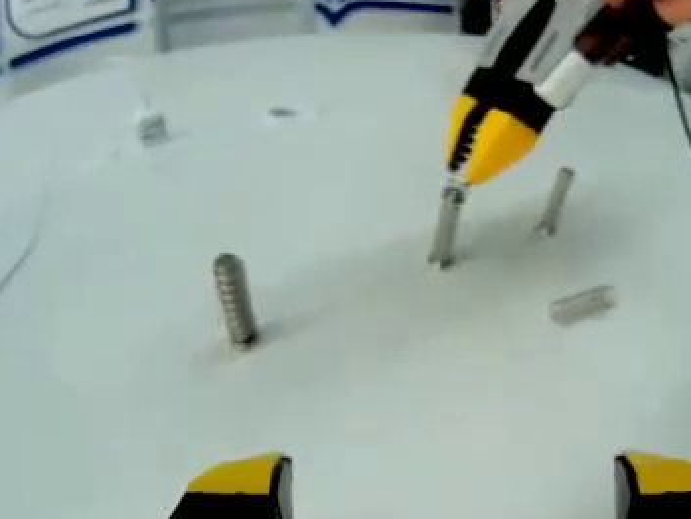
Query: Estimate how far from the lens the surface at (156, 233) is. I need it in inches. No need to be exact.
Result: 12 inches.
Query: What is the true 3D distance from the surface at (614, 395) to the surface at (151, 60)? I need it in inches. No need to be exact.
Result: 40 inches.
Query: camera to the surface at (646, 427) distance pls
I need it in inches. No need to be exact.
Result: 7 inches.
